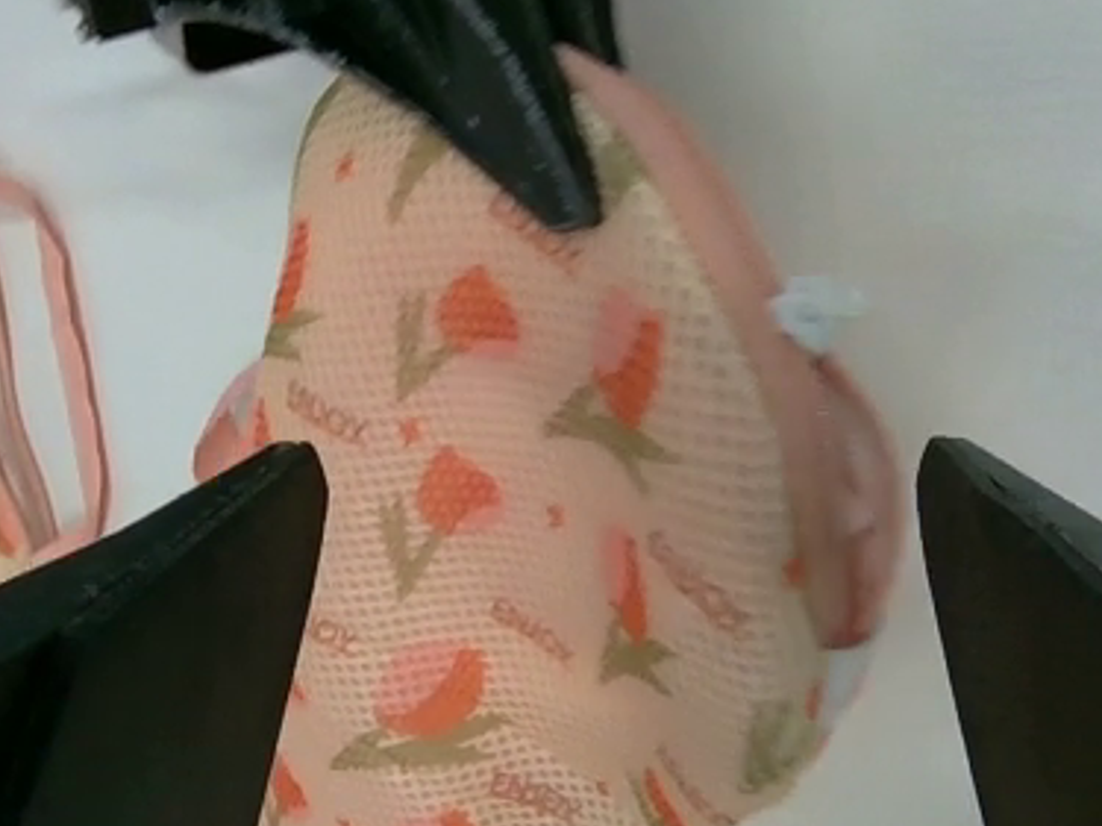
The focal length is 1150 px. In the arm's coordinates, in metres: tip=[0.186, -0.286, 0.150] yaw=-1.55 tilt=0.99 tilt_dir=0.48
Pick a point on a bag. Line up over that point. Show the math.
Bag: at (536, 559)
Spot straight below the gripper: (724, 448)
Offset right in the image ≈ -0.053 m
Offset up in the image ≈ -0.027 m
Image right, in the arm's axes = (cos(yaw), sin(yaw)) = (cos(-1.55), sin(-1.55)) = (0.021, -1.000)
Image up, in the arm's axes = (-sin(yaw), cos(yaw)) = (1.000, 0.021)
Move = offset right × image right + offset up × image up = -0.053 × (0.021, -1.000) + (-0.027) × (1.000, 0.021) = (-0.028, 0.052) m
Target = tip + move = (0.186, -0.286) + (-0.028, 0.052) = (0.158, -0.234) m
Distance to move = √((-0.028)² + 0.052²) = 0.059 m
Already lined up (within 0.02 m)? 0.059 ≥ 0.02, so no
